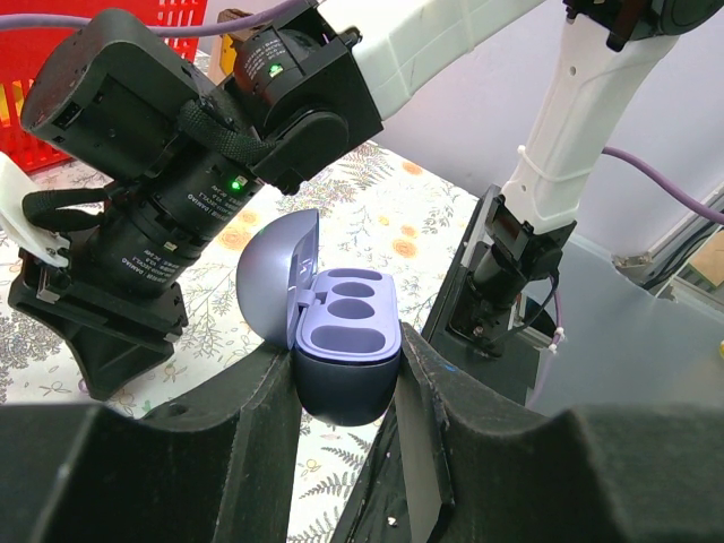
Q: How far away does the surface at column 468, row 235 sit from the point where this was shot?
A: 26.0 in
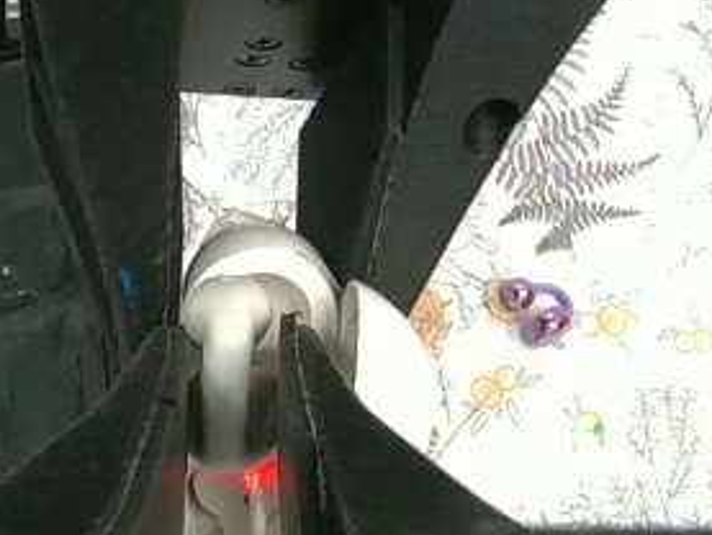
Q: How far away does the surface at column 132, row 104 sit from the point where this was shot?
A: 5.2 in
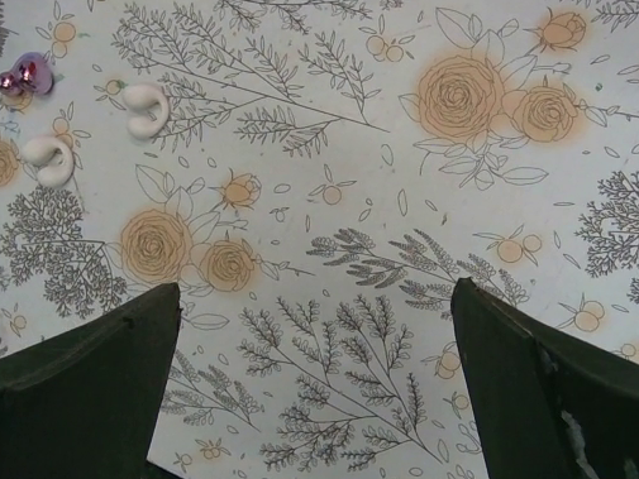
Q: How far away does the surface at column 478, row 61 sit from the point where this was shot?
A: 9.3 in
